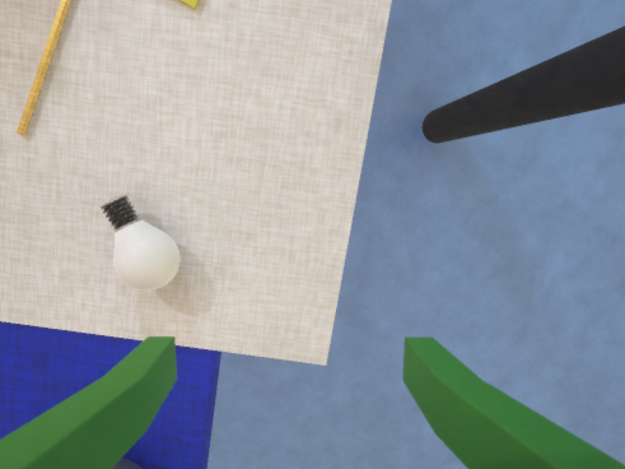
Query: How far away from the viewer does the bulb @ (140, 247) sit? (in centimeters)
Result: 15.9 cm
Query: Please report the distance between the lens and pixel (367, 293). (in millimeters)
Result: 1111 mm
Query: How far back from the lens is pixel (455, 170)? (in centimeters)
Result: 107.7 cm
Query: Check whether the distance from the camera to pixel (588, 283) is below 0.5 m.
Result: nope
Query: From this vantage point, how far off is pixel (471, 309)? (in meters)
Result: 1.145 m
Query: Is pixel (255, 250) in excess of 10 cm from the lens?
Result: yep
